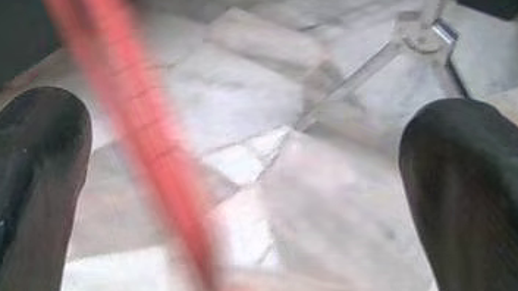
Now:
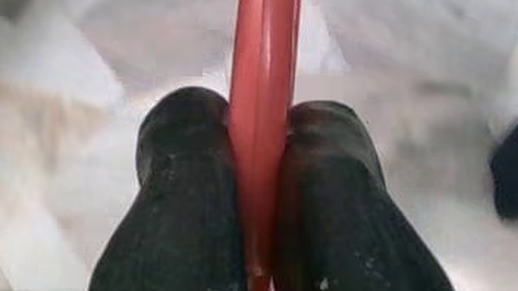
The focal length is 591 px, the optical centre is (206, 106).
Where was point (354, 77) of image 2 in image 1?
[286, 278]
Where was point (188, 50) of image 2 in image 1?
[138, 224]
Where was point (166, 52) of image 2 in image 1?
[117, 222]
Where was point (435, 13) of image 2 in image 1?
[368, 232]
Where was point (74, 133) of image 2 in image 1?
hidden
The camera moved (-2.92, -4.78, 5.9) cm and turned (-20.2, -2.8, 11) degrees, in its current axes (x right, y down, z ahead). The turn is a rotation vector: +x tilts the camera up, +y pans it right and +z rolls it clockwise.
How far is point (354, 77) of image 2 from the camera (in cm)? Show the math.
Match in image 1: (286, 278)
Lens distortion: small
Corrected for the turn = (286, 278) rotated by (20.2, 2.8, -11) degrees = (323, 46)
Shift in x = 323 - 354 = -31 px
Pixels from centre = 323 - 206 = 117 px
Depth = (focal length * move right - pixels from centre * move ahead) / shift = (591 * (-2.92) - 117 * 5.9) / (-31) = (-1725.72 - 690.3) / (-31) = -2416.02 / (-31) = 77.9 cm
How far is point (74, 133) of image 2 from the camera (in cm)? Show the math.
Match in image 1: hidden, so can't triangulate
Depth: about 84.9 cm
